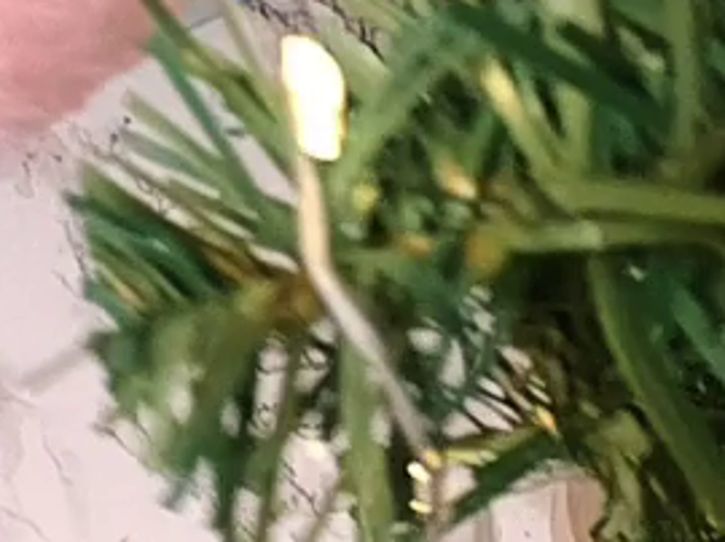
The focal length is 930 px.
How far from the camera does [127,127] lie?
1.286 feet

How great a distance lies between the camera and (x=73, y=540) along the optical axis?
316 mm

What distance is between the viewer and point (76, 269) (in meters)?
0.365

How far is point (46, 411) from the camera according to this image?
0.339 metres

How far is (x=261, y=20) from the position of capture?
41.4 centimetres

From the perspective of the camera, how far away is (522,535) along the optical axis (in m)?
0.305
